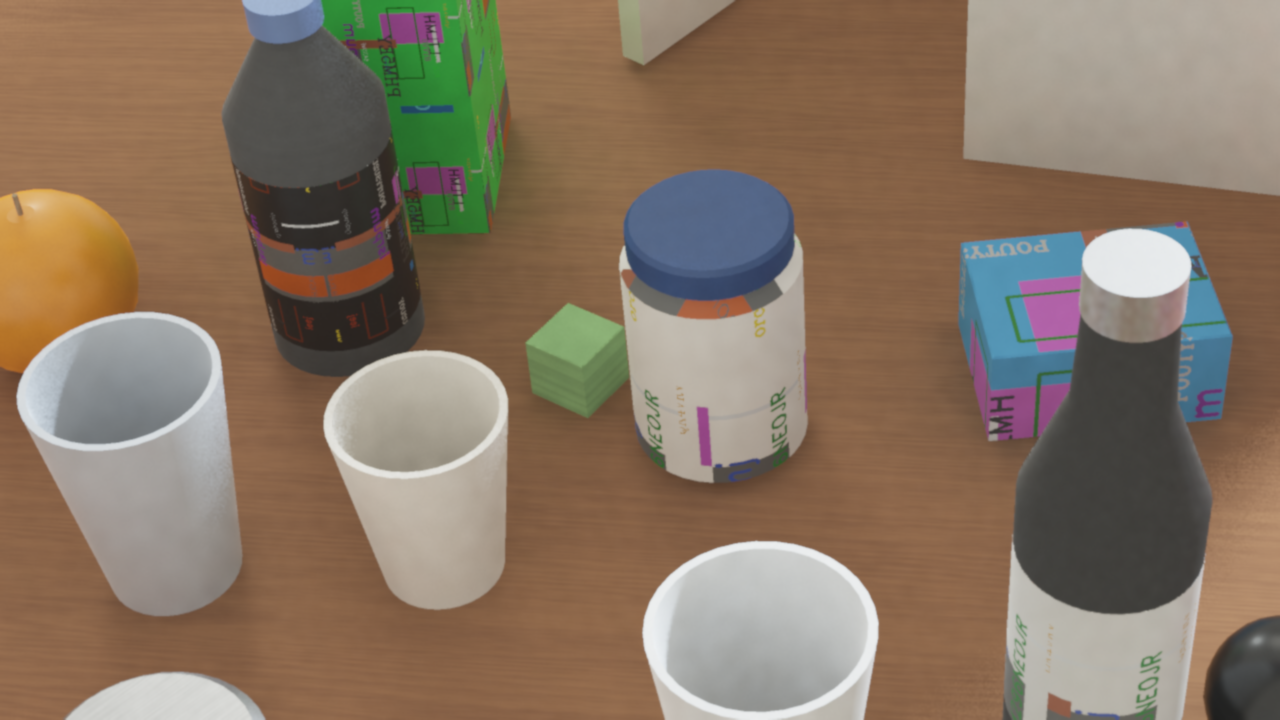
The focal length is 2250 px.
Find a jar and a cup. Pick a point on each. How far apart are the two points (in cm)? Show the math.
Jar: pixel (715, 325), depth ≈ 84.5 cm
Cup: pixel (436, 509), depth ≈ 82.3 cm
Difference across the image ≈ 12.3 cm
Depth difference = 84.5 - 82.3 = 2.2 cm
Total distance = √(difference across the image² + depth difference²) = √(12.3² + 2.2²) = 12.5 cm
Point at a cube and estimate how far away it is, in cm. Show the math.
Location: (577, 360)
Edges: (557, 403), (597, 316)
Size in the image = √((597 - 557)² + (403 - 316)²) = 96 px
Real size ≈ 4.0 cm
Depth = focal length · real size / size in the image = 2250 · 4.0 / 96 = 93.8 cm
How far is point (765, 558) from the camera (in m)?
0.750
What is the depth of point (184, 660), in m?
0.860
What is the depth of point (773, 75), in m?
1.116
